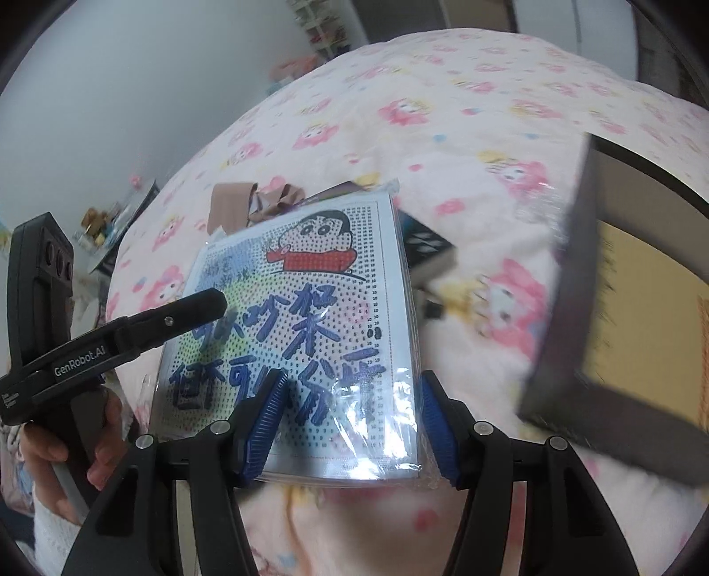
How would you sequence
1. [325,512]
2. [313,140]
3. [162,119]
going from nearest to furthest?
[325,512], [313,140], [162,119]

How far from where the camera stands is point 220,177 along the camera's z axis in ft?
1.448

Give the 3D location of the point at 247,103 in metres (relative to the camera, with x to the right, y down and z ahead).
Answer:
(-0.714, -1.398, 1.444)

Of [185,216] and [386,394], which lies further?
[185,216]

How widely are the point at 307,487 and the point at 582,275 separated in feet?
0.864

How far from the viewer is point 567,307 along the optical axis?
0.524ft

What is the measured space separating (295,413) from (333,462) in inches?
1.08

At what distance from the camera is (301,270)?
5.98 inches

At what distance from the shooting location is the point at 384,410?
0.103 m

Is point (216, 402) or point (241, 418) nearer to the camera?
point (241, 418)

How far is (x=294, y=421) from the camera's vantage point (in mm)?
110

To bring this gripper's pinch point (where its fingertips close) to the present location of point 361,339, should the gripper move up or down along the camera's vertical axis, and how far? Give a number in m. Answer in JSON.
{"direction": "up", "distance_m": 0.021}

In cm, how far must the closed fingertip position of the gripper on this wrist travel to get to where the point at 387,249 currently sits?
6.8

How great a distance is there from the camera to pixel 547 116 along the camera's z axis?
28.4 centimetres

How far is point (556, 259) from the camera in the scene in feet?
0.667

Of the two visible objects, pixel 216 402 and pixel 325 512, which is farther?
pixel 325 512

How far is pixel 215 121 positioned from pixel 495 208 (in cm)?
189.3

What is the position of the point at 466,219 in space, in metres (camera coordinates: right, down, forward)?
(0.117, -0.085, 0.250)

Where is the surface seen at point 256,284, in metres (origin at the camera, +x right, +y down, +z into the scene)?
(-0.057, -0.012, 0.160)

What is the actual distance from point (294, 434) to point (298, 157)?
1.336 ft

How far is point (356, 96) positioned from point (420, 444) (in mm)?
537

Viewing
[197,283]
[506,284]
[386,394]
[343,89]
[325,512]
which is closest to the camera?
[386,394]

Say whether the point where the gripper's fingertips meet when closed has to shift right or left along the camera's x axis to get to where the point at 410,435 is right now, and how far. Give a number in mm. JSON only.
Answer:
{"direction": "right", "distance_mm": 22}

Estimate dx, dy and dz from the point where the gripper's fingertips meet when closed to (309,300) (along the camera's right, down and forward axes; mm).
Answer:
(-22, -38, 10)

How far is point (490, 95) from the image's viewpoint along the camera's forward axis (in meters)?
0.348

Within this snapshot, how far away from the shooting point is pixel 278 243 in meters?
0.173

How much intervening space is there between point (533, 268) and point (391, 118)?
1.056 ft
